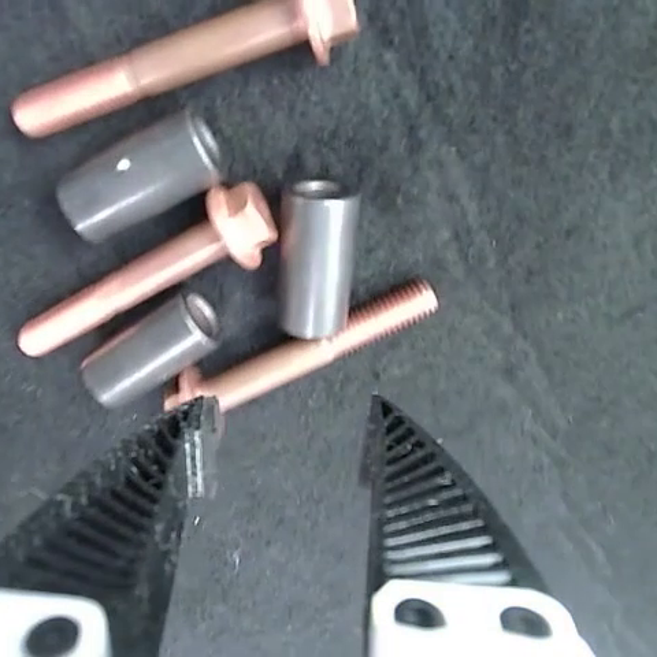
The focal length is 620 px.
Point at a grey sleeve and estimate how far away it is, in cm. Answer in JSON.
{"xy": [316, 258], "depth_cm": 15.3}
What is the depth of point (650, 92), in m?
0.14
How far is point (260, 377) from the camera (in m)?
0.18
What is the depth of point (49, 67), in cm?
14.6
